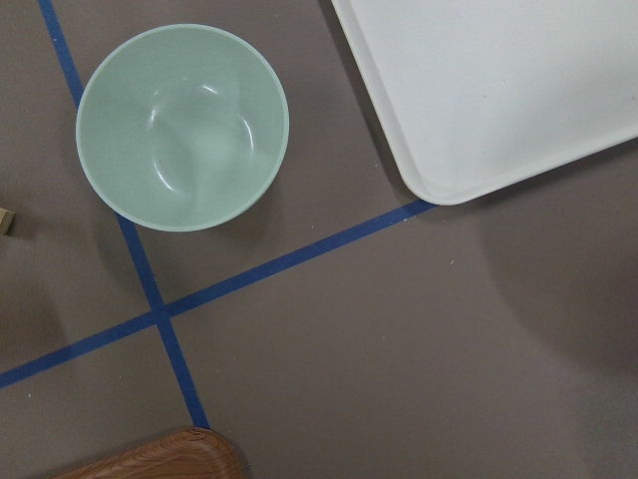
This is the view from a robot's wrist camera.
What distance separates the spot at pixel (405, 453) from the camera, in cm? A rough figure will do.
32 cm

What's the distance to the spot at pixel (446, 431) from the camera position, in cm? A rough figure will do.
32 cm

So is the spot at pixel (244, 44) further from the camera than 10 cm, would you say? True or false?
true

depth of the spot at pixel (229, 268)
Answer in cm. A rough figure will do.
34 cm

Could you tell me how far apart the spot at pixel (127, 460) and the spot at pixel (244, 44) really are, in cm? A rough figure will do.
29 cm

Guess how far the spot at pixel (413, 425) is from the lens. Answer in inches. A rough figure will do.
13 in

